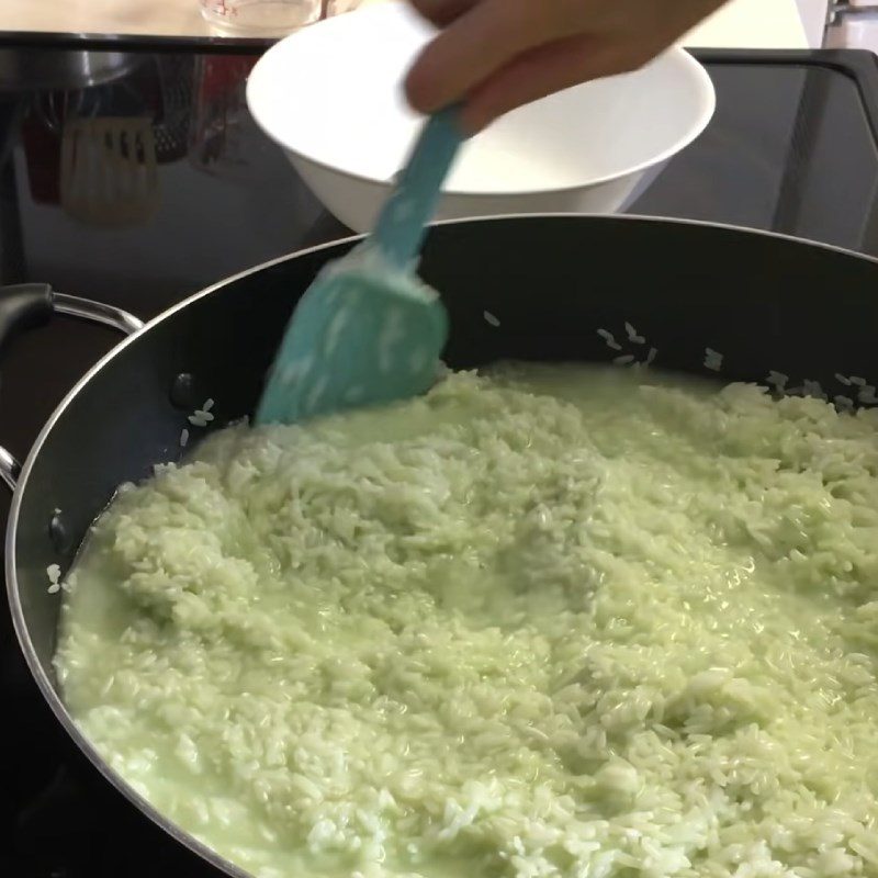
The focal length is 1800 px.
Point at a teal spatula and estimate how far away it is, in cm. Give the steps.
Pixel: (370, 306)
Endpoints: (291, 423), (456, 113)
Size in the image = √((456 - 291)² + (423 - 113)²) = 351 px
True size ≈ 14.3 cm
Distance from the camera = focal length × true size / size in the image = 1800 × 14.3 / 351 = 73.3 cm
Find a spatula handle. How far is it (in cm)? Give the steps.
Pixel: (418, 189)
Endpoints: (389, 260), (453, 107)
Size in the image = √((453 - 389)² + (260 - 107)²) = 166 px
True size ≈ 6.2 cm
Distance from the camera = focal length × true size / size in the image = 1800 × 6.2 / 166 = 67.2 cm
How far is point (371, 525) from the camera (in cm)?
73.3
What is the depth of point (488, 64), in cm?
58.3
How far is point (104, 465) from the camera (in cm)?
73.3
